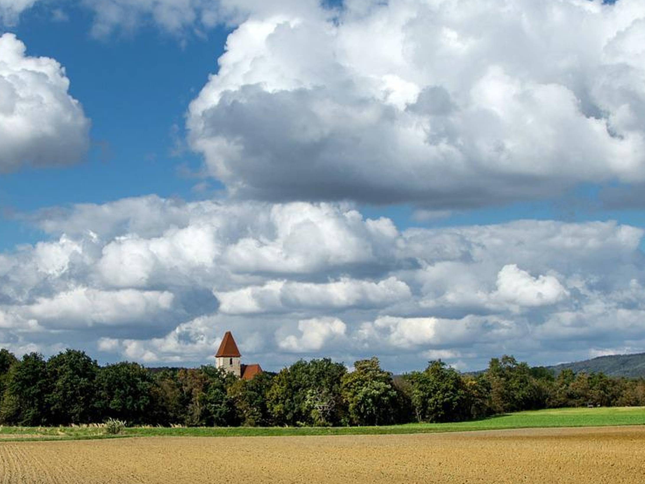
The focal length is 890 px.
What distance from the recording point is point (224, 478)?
4026 centimetres

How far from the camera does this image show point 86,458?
56206 millimetres

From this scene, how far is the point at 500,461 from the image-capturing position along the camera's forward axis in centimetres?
4822

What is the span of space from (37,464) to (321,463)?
53.9ft

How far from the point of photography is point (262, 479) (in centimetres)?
3935

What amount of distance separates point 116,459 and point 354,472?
1858 cm

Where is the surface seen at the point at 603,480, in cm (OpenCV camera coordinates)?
(1183, 1002, 3746)

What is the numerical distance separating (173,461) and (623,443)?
34596 mm

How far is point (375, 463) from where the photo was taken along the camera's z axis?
48.1 m

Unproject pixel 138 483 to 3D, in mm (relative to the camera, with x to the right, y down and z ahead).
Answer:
(-7893, 10369, 38663)

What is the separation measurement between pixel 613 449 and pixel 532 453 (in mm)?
7508

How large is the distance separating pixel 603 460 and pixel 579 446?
1334 centimetres

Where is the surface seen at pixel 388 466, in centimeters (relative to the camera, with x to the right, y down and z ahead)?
(337, 1147, 4576)

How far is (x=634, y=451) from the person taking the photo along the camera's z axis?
56.9m

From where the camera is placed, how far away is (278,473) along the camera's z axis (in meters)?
42.6

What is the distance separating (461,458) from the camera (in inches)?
2022

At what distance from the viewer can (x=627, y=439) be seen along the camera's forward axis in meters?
72.0

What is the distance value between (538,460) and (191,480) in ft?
66.0
